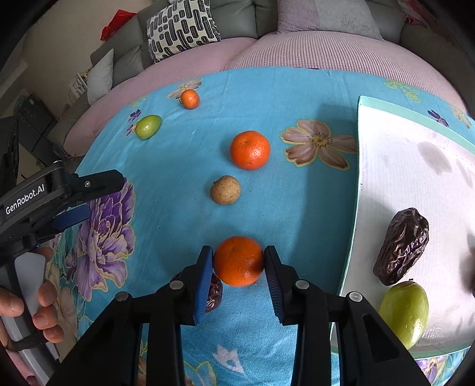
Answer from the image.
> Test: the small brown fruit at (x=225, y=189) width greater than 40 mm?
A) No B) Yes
A) No
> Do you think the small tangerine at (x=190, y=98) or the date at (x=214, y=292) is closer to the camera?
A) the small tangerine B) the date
B) the date
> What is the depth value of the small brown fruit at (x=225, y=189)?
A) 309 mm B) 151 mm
B) 151 mm
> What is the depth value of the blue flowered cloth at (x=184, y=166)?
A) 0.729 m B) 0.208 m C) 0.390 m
B) 0.208 m
